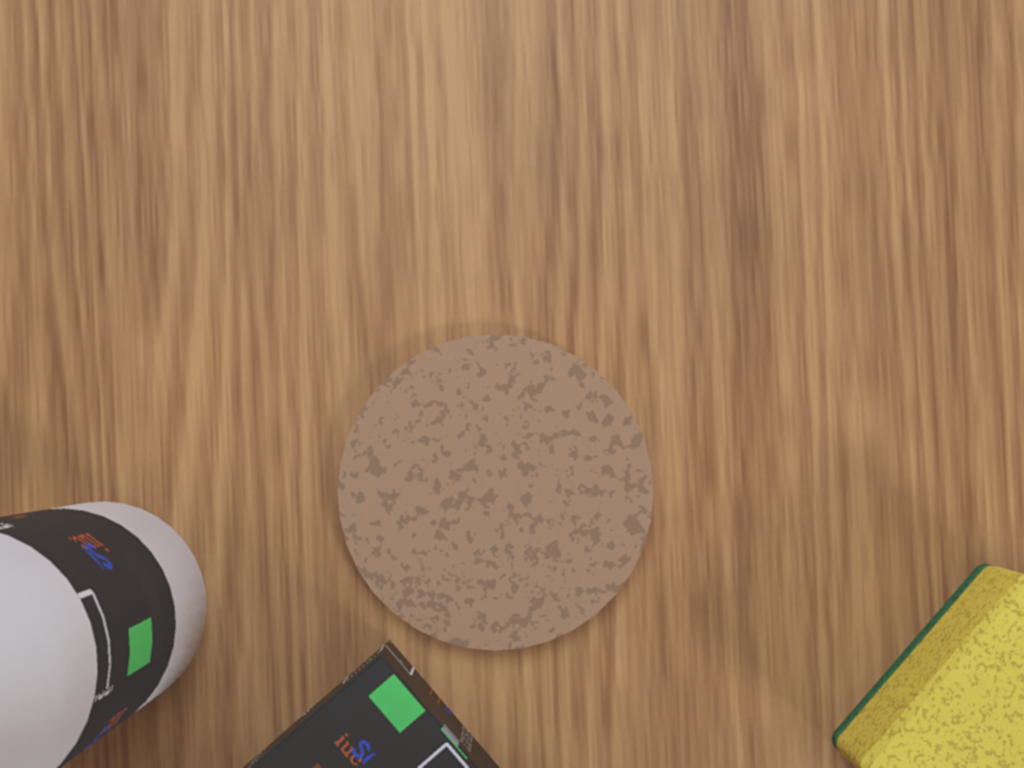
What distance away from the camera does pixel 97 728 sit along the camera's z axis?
338 mm

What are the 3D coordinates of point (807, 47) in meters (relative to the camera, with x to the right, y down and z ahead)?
(0.086, -0.098, 0.441)

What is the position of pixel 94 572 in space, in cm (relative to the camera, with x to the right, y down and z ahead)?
(-9.4, 4.2, 34.2)

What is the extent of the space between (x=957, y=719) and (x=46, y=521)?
0.23 metres

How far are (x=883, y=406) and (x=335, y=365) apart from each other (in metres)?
0.16

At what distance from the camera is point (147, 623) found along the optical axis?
366mm

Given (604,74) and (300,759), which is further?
(604,74)

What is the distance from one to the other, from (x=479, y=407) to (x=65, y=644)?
0.526 ft

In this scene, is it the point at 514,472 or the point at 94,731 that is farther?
the point at 514,472

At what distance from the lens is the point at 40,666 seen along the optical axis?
292mm

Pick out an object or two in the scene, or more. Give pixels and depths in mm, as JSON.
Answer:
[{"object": "coaster", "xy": [495, 492], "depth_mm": 433}]

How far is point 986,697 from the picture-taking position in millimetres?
397

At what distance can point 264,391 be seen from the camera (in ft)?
1.44

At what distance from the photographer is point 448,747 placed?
15.94 inches

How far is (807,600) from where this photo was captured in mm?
436

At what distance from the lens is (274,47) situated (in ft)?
1.45

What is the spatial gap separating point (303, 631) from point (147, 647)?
0.250 ft

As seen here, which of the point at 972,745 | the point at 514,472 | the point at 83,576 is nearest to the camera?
the point at 83,576
